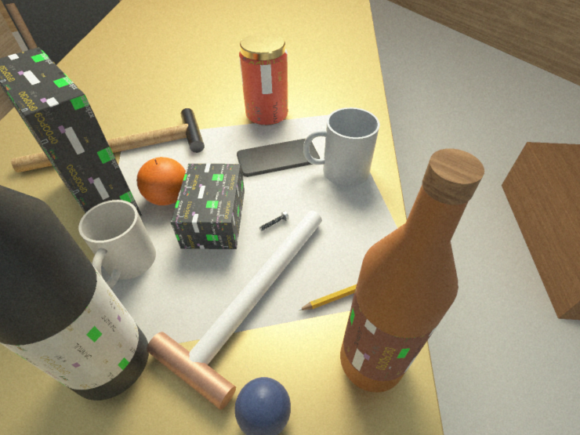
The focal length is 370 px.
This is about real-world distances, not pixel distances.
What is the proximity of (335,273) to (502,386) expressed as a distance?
3.626 feet

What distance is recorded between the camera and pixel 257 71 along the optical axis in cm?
64.5

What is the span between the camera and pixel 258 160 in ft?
2.150

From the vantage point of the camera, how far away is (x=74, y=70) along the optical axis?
0.882m

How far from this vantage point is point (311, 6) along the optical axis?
1.137 m

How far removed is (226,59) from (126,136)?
37.4 centimetres

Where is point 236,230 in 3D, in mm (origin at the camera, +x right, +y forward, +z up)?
(-77, 534, -18)

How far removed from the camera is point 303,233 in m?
0.528

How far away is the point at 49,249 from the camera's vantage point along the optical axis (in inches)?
10.36

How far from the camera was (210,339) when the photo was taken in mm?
427

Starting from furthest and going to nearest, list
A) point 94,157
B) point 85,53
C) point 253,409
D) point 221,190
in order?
point 85,53 > point 221,190 > point 94,157 > point 253,409

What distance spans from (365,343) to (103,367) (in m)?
0.254

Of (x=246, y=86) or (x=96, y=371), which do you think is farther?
(x=246, y=86)

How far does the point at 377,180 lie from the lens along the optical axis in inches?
24.87

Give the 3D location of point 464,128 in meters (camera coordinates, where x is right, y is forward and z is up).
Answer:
(1.045, 2.187, 0.531)

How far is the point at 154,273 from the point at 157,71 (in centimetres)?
57.2

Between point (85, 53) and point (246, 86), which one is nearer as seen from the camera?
point (246, 86)

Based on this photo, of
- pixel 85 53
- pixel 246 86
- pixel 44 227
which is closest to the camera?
pixel 44 227

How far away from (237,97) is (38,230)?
24.11 inches

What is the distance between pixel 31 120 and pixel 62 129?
0.103 ft

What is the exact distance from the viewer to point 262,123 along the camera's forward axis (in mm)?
727

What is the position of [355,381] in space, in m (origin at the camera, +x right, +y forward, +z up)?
(0.073, 0.410, -0.181)
